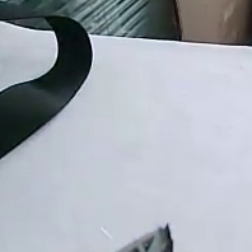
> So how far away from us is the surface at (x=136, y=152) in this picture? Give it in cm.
40.0 cm
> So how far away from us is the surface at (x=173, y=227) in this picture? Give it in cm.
33.4 cm
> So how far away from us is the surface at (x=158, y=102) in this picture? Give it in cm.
44.8 cm
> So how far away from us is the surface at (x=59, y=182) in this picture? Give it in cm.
38.8 cm
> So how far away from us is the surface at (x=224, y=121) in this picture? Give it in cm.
41.1 cm
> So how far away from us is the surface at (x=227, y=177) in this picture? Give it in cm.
36.0 cm
